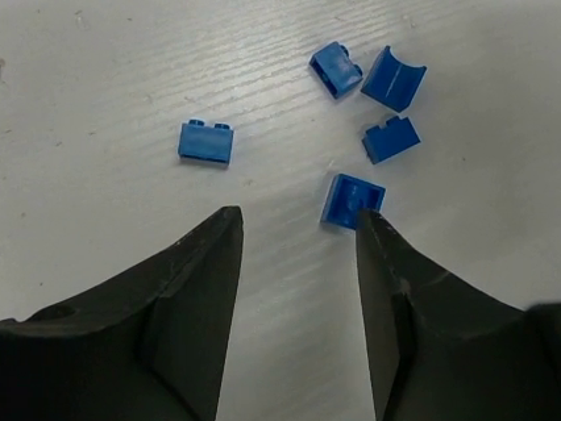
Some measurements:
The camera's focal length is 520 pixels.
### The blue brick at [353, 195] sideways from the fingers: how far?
right 1.5 cm

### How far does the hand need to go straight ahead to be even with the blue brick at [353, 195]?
1.6 cm

